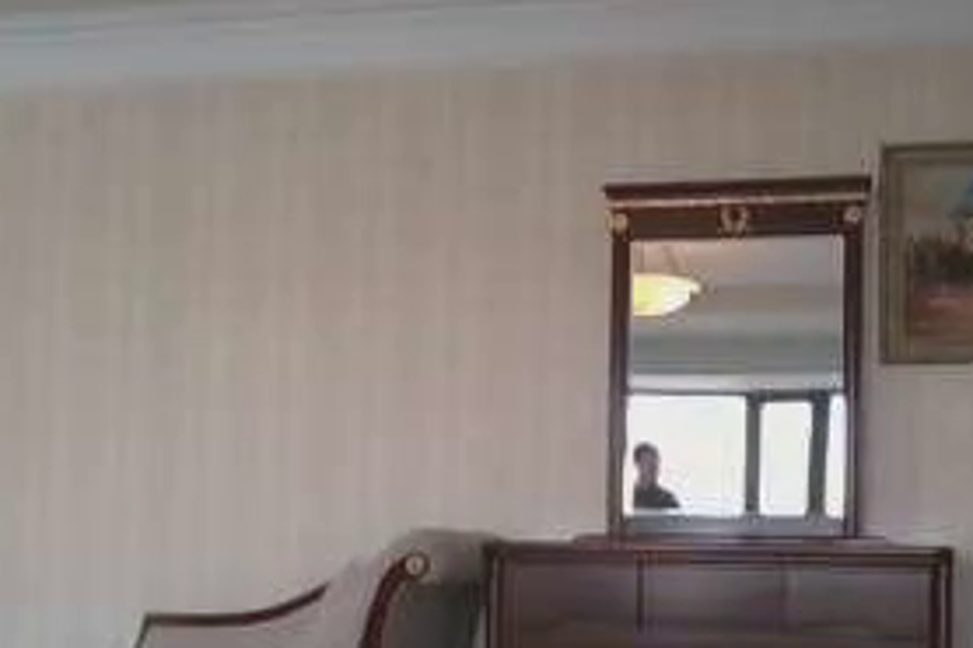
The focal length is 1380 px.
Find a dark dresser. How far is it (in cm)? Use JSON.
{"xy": [824, 632], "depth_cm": 326.9}
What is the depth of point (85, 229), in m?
4.143
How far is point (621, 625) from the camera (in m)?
3.353
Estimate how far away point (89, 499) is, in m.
4.115
